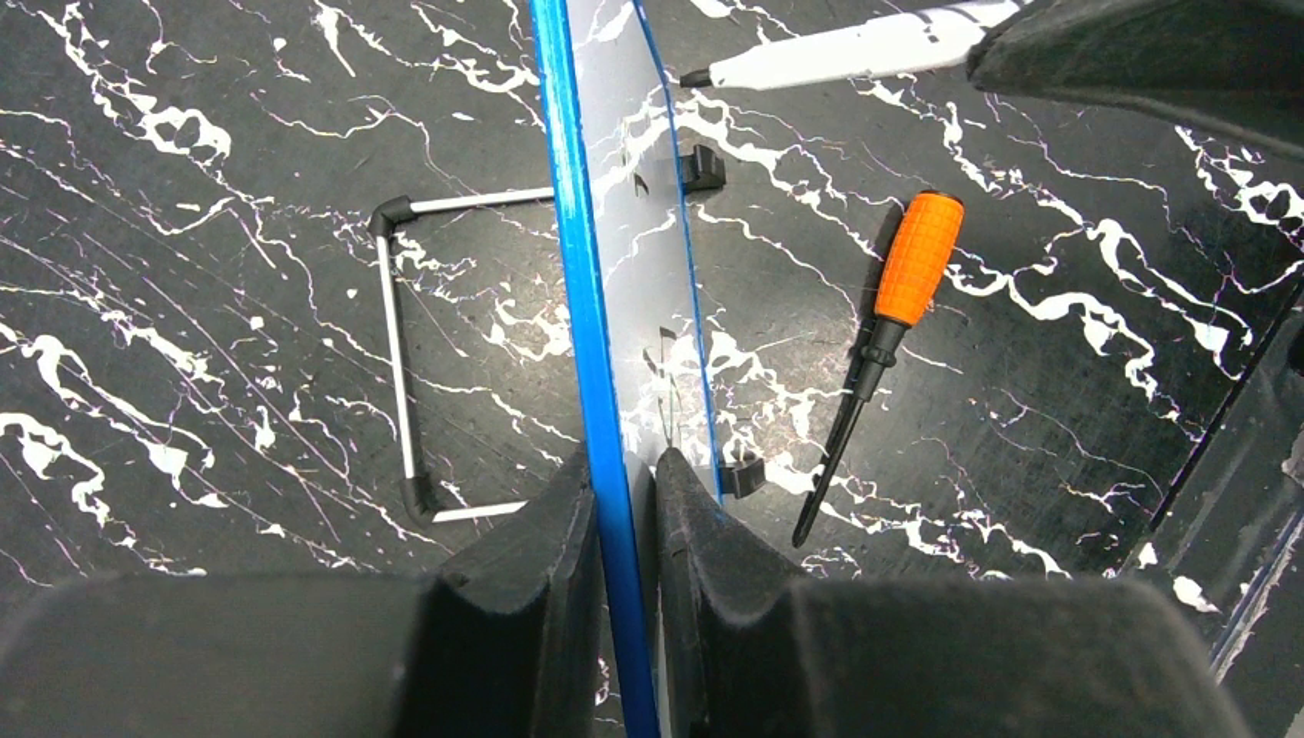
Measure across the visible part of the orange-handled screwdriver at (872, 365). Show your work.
True span ≈ 18.4 cm
Endpoints: (797, 547), (943, 195)
Span in the image = sqrt((943 - 797)^2 + (547 - 195)^2) = 381 px
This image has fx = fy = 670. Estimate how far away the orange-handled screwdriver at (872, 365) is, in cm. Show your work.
Distance = focal length * true span / span in the image = 670 * 18.4 / 381 = 32.4 cm
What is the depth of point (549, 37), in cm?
10.7
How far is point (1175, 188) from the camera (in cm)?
34.1
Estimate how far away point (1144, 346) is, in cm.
34.3
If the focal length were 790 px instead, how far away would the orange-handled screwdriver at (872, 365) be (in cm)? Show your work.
Distance = focal length * true span / span in the image = 790 * 18.4 / 381 = 38.2 cm
